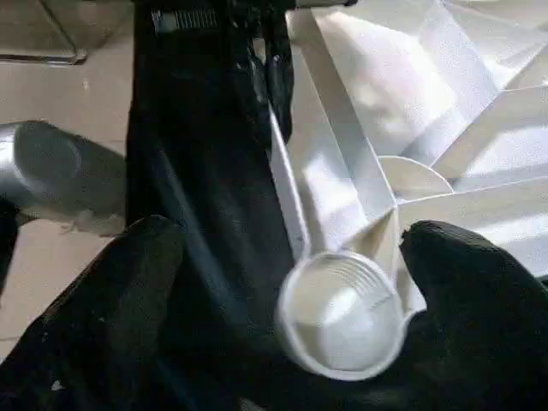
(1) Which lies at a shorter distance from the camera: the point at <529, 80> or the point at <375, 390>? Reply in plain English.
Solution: Measured from the camera, the closer of the point at <529, 80> and the point at <375, 390> is the point at <375, 390>.
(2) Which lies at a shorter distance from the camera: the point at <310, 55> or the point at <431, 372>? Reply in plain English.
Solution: Measured from the camera, the closer of the point at <310, 55> and the point at <431, 372> is the point at <431, 372>.
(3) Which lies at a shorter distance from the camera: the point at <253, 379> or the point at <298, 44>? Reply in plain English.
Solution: Measured from the camera, the closer of the point at <253, 379> and the point at <298, 44> is the point at <253, 379>.
